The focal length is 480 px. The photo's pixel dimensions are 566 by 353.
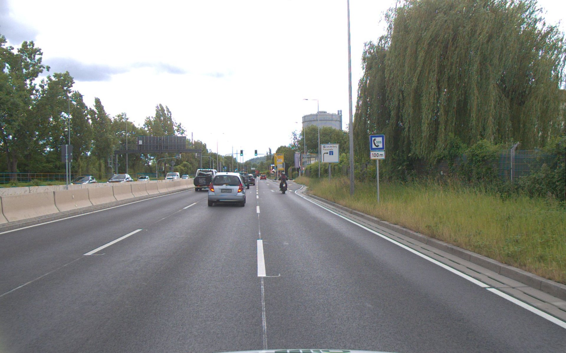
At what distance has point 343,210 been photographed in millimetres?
20829

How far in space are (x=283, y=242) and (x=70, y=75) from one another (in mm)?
62785

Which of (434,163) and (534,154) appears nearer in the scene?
(534,154)

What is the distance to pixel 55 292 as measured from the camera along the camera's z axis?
20.3ft

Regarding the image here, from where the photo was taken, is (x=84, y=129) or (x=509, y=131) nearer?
(x=509, y=131)

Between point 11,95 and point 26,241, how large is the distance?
112 feet

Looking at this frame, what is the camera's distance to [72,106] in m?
63.9

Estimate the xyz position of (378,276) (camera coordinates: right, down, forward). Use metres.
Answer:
(1.39, 1.49, 7.26)

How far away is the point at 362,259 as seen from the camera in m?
8.78

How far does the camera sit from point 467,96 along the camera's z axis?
931 inches

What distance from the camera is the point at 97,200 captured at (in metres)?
21.3

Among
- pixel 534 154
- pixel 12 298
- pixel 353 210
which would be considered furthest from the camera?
pixel 353 210

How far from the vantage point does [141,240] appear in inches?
436

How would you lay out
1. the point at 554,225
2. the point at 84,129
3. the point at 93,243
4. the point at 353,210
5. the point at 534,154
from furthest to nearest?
the point at 84,129 > the point at 353,210 > the point at 534,154 > the point at 93,243 > the point at 554,225

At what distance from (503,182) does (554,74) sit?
12050mm

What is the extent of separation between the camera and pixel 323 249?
9885 mm

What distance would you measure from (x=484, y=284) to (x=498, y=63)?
18.0m

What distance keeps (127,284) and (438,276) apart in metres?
4.63

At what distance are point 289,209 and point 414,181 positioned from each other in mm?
5887

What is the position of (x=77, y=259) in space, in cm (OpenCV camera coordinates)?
(-376, 147, 851)

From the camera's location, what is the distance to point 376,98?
26236 mm

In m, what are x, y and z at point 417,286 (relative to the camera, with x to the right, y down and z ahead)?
(1.84, 1.52, 6.73)

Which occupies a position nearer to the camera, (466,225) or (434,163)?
(466,225)
